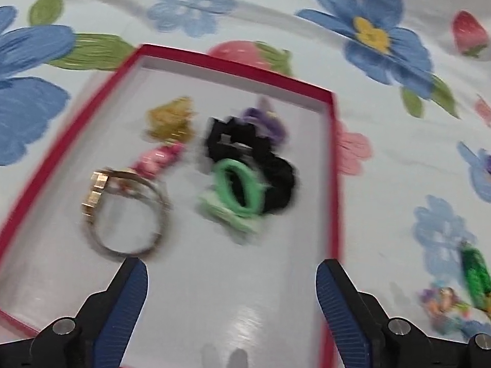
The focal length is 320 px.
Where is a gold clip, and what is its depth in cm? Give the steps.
Pixel: (169, 119)
Endpoints: (146, 120), (191, 120)
Size in pixels = 191 − 146 = 45 px
Real size ≈ 3.8 cm
Depth = focal length × real size ÷ size in pixels = 320 × 3.8 ÷ 45 = 27.0 cm
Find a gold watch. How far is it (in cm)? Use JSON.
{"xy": [125, 215], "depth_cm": 21.4}
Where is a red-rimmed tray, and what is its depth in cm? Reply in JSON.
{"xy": [164, 55], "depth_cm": 31.6}
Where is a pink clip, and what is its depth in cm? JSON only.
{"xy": [159, 161], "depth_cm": 23.8}
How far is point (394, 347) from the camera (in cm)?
6.7
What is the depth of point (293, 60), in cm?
36.5
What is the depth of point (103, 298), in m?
0.087
